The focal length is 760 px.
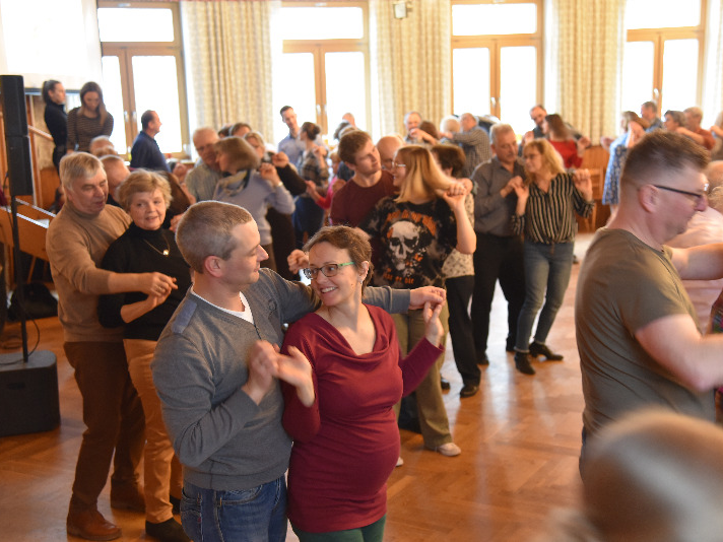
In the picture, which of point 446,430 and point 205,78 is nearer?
point 446,430

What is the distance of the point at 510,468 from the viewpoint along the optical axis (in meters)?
3.63

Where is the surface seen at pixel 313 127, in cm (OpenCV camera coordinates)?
(-49, -145, 768)

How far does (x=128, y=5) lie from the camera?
10.7 meters

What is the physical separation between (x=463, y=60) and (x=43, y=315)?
7816mm

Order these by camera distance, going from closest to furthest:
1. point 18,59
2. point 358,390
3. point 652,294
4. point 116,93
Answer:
1. point 652,294
2. point 358,390
3. point 18,59
4. point 116,93

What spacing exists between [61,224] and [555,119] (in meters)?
6.61

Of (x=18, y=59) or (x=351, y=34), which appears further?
(x=351, y=34)

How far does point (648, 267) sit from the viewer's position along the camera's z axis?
1655mm

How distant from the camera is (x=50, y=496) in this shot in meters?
3.56

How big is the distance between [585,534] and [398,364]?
1.34 meters

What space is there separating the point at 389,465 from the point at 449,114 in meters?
10.4

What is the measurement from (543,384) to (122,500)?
8.66 feet

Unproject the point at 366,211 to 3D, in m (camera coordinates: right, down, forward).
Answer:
(0.02, -0.32, 4.08)

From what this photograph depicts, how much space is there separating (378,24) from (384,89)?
0.95m

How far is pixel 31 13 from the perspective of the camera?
8.84 meters

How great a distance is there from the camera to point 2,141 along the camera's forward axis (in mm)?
8632

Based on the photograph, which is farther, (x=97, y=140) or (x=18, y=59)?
(x=18, y=59)

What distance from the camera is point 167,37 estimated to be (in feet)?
35.8

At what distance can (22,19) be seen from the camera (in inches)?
344

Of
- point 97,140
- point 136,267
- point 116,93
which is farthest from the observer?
point 116,93

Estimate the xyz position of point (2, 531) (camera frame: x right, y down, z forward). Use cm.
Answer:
(-154, 112, 326)

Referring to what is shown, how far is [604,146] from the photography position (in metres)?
11.3
